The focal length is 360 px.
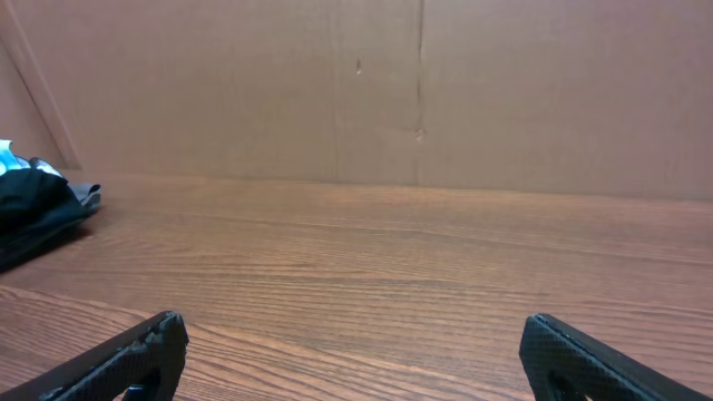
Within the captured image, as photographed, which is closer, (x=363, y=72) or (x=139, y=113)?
(x=363, y=72)

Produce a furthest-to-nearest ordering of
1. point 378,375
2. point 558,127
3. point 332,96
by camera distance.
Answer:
1. point 332,96
2. point 558,127
3. point 378,375

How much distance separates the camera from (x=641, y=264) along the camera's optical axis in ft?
1.315

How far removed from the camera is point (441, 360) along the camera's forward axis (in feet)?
1.010

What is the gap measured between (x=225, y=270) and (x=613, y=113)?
577 mm

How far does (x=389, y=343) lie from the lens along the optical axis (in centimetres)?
32.8

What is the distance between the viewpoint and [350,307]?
1.229 feet

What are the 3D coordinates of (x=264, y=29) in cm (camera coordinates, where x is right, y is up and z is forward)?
(-14.9, 28.5, 60.5)

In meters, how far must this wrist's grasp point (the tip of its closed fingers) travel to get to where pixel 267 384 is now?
0.247

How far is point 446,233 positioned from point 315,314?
21.8cm

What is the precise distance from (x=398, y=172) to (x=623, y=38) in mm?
366

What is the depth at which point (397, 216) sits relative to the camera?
1.792ft

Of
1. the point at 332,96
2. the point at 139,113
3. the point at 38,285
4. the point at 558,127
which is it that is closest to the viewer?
the point at 38,285

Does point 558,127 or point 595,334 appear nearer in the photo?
point 595,334

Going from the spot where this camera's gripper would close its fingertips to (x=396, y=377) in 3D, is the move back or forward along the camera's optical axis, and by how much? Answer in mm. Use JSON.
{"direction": "forward", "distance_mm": 202}

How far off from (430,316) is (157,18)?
685mm

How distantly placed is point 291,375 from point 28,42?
0.911 metres

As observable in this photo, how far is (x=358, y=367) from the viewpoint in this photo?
1.012ft

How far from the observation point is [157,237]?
21.27 inches

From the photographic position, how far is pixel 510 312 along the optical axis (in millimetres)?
351

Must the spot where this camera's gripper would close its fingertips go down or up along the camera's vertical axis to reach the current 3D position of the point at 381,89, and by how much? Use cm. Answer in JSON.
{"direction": "up", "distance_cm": 21.4}

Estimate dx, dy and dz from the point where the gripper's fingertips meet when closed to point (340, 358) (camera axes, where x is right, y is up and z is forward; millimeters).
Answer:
(-11, -106, 223)

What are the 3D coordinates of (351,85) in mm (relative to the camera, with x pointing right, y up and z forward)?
(-3, 190, 605)

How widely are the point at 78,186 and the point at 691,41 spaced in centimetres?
93.9

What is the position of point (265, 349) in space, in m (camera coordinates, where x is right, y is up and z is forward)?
(-0.081, -0.139, 0.334)

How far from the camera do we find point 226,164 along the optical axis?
0.742m

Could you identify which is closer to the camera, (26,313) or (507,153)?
(26,313)
